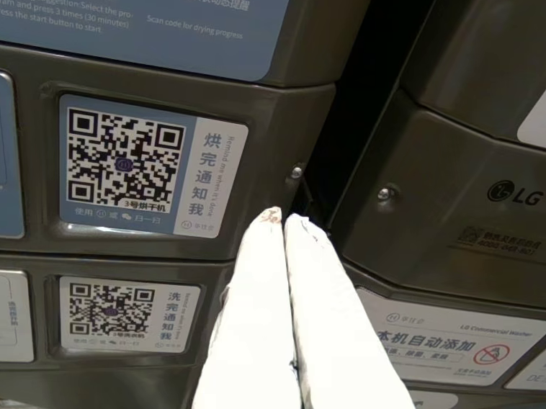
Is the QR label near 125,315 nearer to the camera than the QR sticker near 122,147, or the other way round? QR sticker
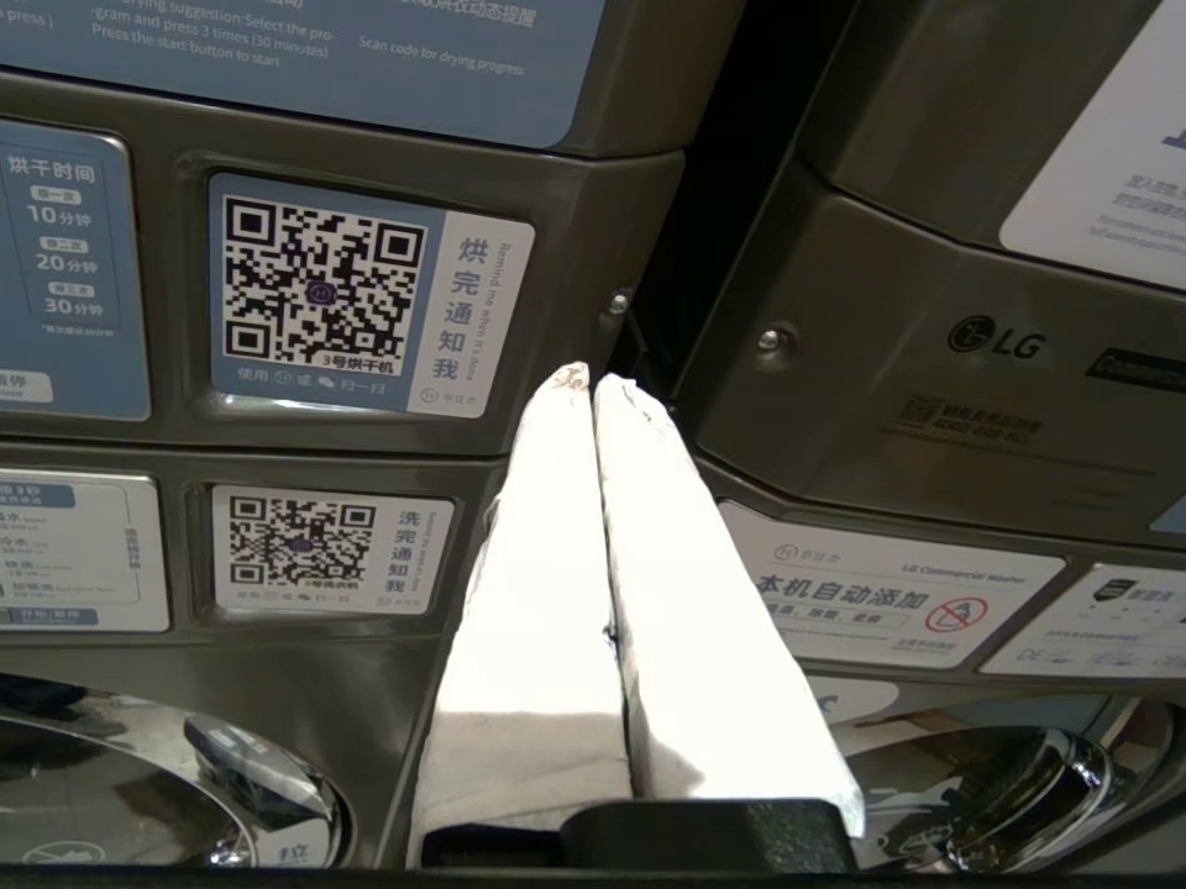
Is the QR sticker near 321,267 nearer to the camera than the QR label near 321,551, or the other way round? QR sticker
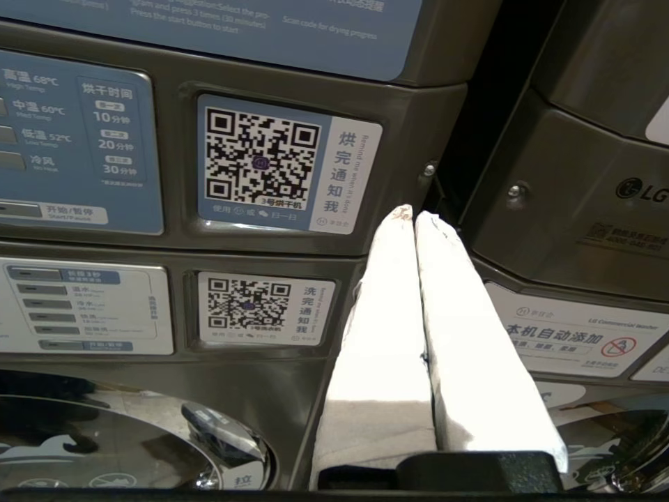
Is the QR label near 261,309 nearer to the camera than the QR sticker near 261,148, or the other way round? QR sticker
